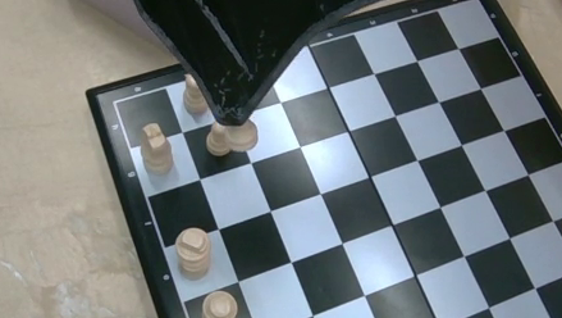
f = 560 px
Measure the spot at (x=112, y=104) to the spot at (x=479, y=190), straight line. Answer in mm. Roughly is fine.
228
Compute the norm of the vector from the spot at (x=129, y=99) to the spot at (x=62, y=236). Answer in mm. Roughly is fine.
91
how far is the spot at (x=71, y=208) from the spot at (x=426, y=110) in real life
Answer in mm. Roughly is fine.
227
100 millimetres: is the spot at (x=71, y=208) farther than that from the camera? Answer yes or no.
Yes.
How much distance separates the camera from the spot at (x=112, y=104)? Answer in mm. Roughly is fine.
334
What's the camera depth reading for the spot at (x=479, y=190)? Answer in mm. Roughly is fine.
342
